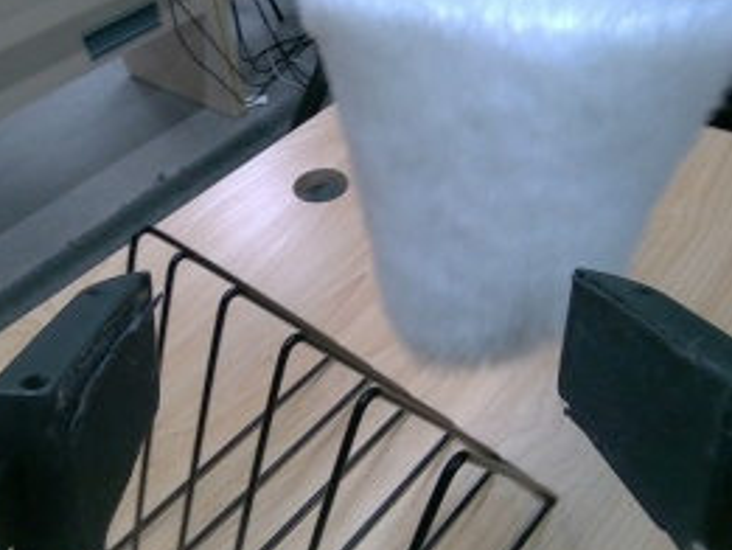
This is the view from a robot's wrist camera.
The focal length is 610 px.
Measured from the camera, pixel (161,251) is 0.49 m away.
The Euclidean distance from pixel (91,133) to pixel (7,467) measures 1.89 m.
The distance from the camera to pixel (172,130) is 1.72 m.
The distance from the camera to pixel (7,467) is 0.06 m.
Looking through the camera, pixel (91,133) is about 1.73 m away.
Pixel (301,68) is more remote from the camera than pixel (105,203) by 0.37 m.
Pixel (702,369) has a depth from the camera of 0.08 m.
